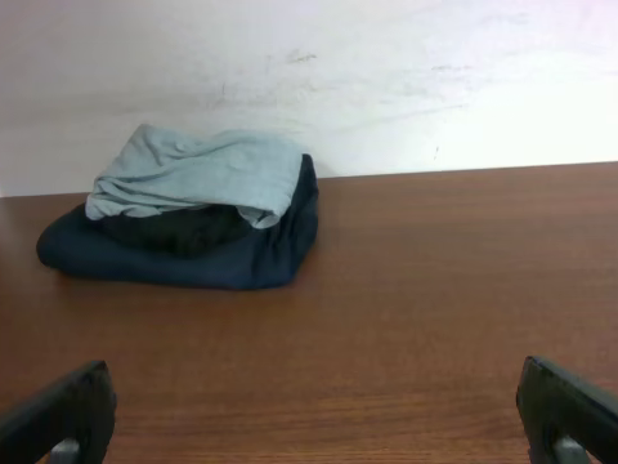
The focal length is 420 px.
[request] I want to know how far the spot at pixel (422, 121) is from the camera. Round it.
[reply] approximately 58 centimetres
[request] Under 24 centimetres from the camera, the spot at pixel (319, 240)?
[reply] nope
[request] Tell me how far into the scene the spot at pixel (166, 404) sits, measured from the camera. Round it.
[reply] approximately 30 centimetres
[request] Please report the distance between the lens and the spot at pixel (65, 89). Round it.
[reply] approximately 59 centimetres
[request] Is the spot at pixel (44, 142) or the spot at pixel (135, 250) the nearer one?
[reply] the spot at pixel (135, 250)
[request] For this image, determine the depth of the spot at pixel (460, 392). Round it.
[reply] approximately 28 centimetres
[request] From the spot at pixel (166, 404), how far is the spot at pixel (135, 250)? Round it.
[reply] approximately 17 centimetres
